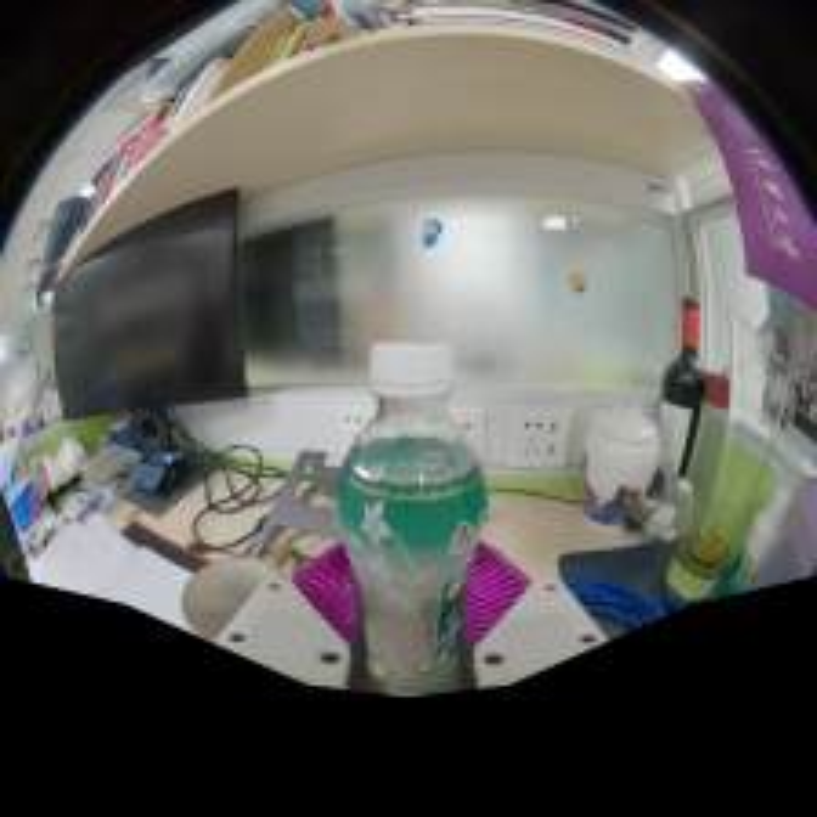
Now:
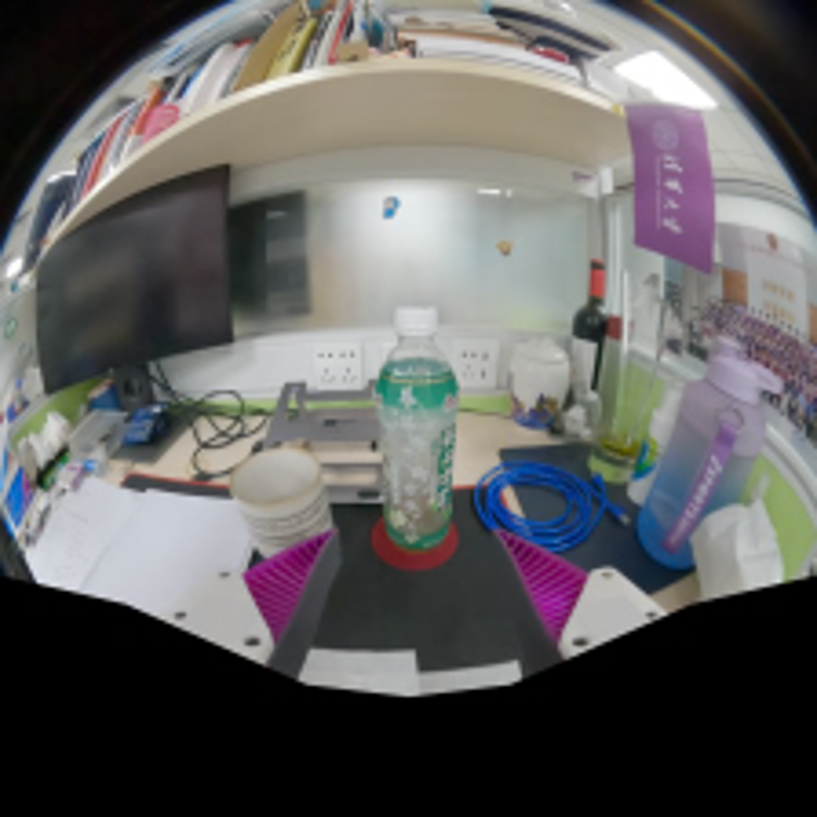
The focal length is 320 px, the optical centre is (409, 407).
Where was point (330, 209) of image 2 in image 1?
[358, 238]
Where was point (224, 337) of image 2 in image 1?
[236, 391]
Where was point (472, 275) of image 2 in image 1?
[538, 319]
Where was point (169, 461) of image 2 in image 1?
[173, 518]
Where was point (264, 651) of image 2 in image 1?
on the gripper
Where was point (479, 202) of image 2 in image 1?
[541, 225]
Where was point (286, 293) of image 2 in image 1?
[315, 340]
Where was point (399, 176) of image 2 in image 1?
[437, 194]
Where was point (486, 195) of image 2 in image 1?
[549, 217]
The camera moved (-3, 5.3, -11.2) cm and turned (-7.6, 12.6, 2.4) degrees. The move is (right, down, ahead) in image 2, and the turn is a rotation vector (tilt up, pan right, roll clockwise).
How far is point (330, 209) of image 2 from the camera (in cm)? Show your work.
Same point in image 1: (358, 238)
Lens distortion: too large to triangulate
Depth by eye ~ 44.7 cm
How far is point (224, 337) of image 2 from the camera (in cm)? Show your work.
Same point in image 1: (236, 391)
Lens distortion: too large to triangulate
Depth by eye ~ 46.0 cm
